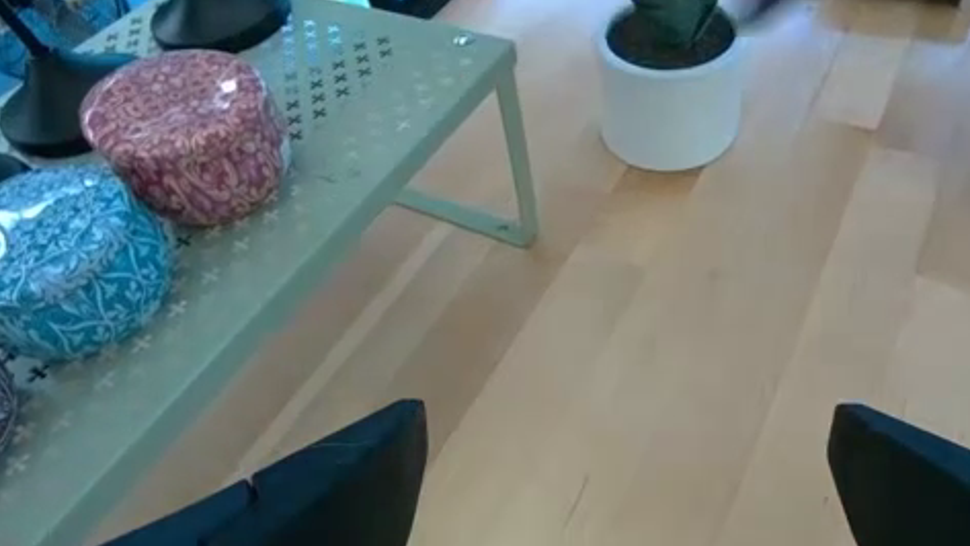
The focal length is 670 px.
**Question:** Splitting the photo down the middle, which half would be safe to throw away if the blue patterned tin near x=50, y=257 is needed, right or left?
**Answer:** right

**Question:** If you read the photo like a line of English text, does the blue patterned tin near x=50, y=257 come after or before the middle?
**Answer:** before

